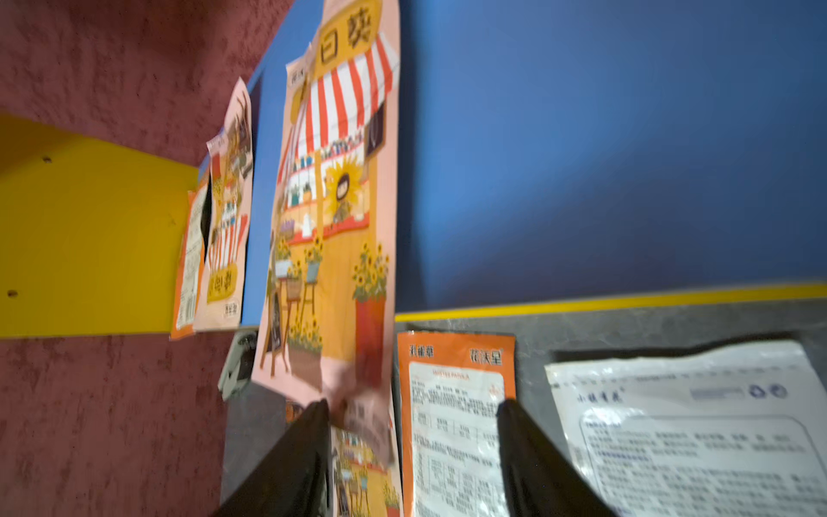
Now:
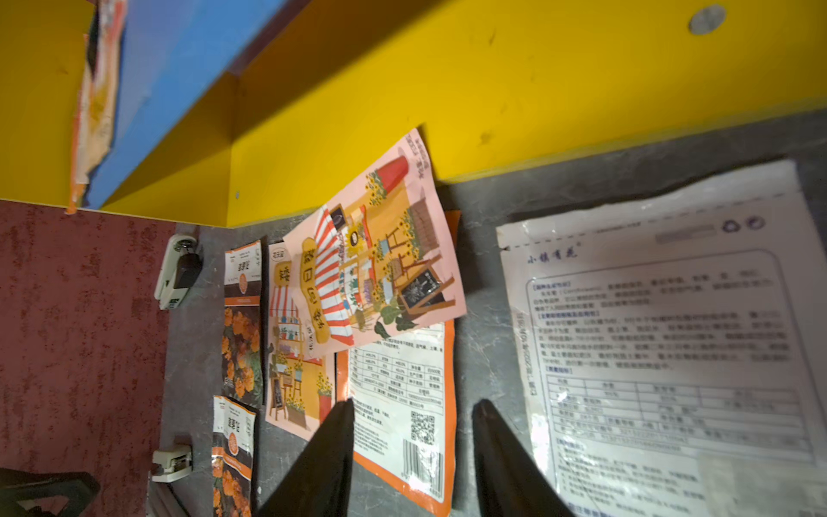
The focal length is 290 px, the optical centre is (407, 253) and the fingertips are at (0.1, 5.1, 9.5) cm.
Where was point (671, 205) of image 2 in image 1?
[701, 364]
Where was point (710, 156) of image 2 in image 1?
[726, 324]
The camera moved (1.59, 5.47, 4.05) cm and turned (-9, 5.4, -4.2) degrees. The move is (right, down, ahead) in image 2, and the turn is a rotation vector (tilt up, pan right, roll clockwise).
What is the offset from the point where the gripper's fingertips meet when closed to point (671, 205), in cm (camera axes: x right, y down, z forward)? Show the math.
Match in image 1: (701, 364)
Lens distortion: small, but non-square pixels can throw off triangulation
Estimated depth: about 11.7 cm
Right of the camera = (x - centre x) * depth / focal length = (671 - 407) * 11.7 / 290 = 10.7 cm
Down from the camera = (y - centre y) * depth / focal length = (205 - 253) * 11.7 / 290 = -1.9 cm
Offset = (right, down, depth) - fingertips = (10.7, -1.9, 11.7) - (0.1, 5.1, 9.5) = (10.6, -7.0, 2.2) cm
Is that point where the fingertips would close? no
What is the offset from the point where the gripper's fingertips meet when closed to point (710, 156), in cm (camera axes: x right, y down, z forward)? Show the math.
Match in image 1: (726, 324)
Lens distortion: small
With the camera's turn undone = (726, 324) rotated by (9, -5.4, 4.2) degrees = (660, 292)
Shift in y = 292 - 156 = 136 px
Pixels from centre = 292 - 253 = 39 px
Depth = (focal length * move down - pixels from centre * move ahead) / shift = (290 * 5.47 - 39 * 4.05) / 136 = (1586.3 - 157.95) / 136 = 1428.35 / 136 = 10.5 cm
Right of the camera: about 11.0 cm
Down from the camera: about -3.3 cm
Offset = (right, down, depth) - fingertips = (11.0, -3.3, 10.5) - (0.1, 5.1, 9.5) = (10.9, -8.4, 1.0) cm
Is that point where the fingertips would close? no
